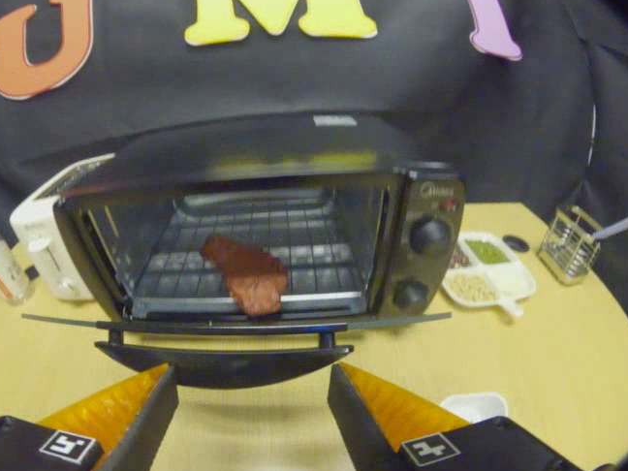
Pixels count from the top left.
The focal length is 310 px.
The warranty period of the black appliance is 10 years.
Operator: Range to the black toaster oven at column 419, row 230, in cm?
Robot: Approximately 24 centimetres
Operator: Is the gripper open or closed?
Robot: The gripper is open.
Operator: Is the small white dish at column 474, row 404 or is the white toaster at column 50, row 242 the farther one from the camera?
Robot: The white toaster
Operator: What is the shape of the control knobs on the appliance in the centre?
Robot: The control knobs are round.
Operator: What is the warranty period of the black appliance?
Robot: The warranty period of the black appliance is 10 years.
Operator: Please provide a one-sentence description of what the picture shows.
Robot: A robotic gripper faces an open black toaster oven holding a reddish-brown piece of what resembles meat, on a light wooden table with a white toaster and a divided white dish nearby.
